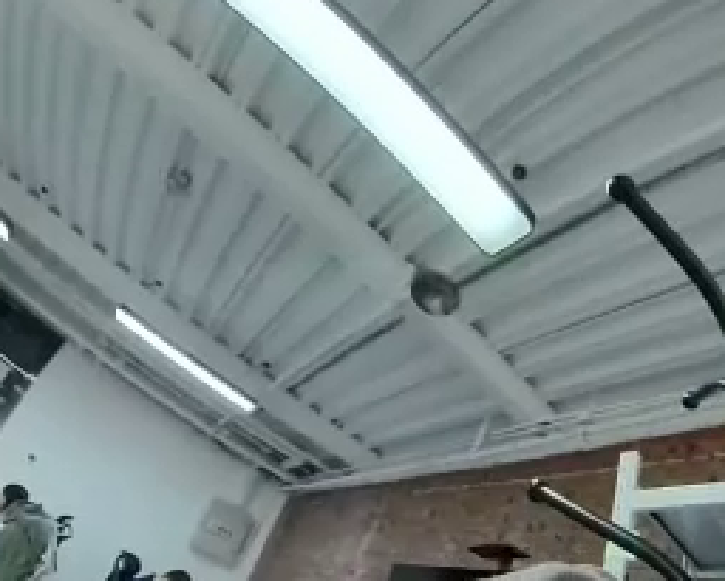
[request] For this image, is the camera closer to the surface at (x=287, y=174) or not, when compared with the surface at (x=165, y=330)? Answer yes or no.
[reply] yes
[request] What's the depth of the surface at (x=649, y=344) in this frame? A rough figure will do.
[reply] About 6 ft.
[request] distance from camera to the surface at (x=329, y=403)? A rough figure will do.
[reply] Approximately 11 ft.
